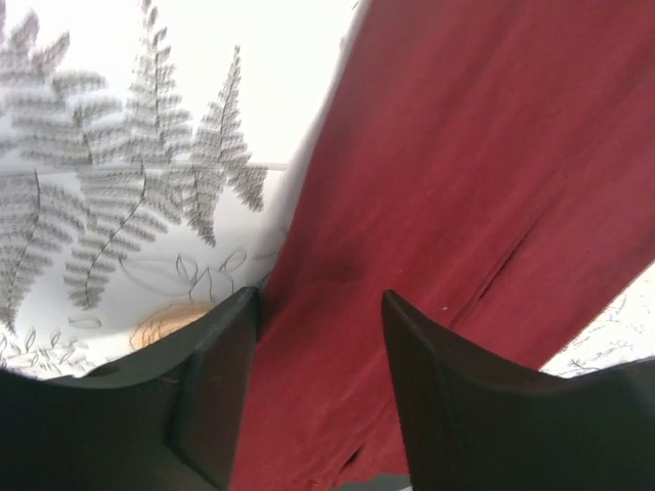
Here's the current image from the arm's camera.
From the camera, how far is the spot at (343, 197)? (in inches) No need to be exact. 5 in
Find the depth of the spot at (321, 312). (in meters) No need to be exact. 0.16 m
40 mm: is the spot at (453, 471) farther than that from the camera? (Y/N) Y
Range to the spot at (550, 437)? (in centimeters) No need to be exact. 5 cm
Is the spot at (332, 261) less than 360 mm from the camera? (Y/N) Y
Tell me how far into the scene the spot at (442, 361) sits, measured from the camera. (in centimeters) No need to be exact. 8 cm
